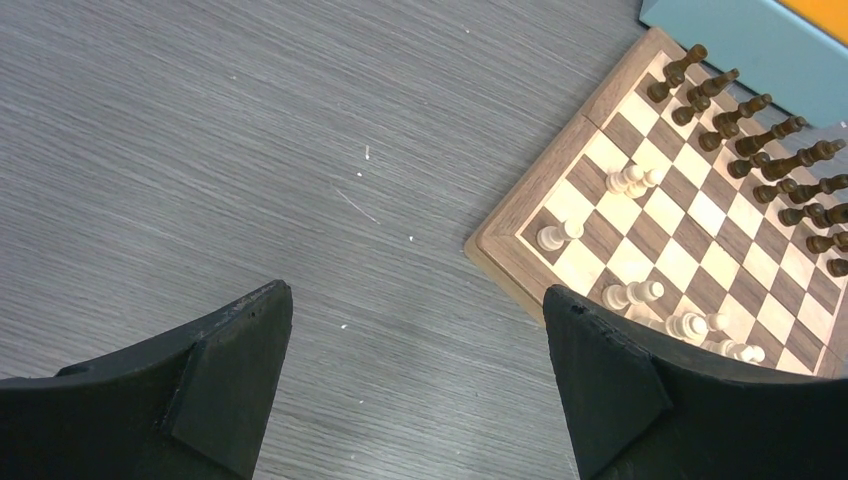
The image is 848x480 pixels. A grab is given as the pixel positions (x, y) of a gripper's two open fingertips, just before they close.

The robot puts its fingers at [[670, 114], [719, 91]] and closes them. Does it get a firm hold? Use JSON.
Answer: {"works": true}

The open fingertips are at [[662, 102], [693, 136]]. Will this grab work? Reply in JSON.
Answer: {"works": false, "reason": "blocked"}

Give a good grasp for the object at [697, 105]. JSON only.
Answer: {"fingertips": [[698, 81], [705, 120]]}

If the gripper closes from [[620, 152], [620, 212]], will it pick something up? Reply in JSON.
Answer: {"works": true}

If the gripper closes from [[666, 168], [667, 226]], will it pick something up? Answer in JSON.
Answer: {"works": false, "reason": "misses"}

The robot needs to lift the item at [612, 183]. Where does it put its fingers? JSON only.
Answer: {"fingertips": [[625, 162], [625, 205]]}

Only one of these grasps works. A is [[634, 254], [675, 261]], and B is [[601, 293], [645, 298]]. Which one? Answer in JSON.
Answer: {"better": "B", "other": "misses"}

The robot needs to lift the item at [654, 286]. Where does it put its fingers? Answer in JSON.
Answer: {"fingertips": [[597, 284], [648, 304]]}

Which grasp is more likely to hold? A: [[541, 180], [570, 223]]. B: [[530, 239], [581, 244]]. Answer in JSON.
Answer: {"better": "B", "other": "finger_hits_object"}

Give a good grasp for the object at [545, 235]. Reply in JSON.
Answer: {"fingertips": [[541, 213], [566, 261]]}

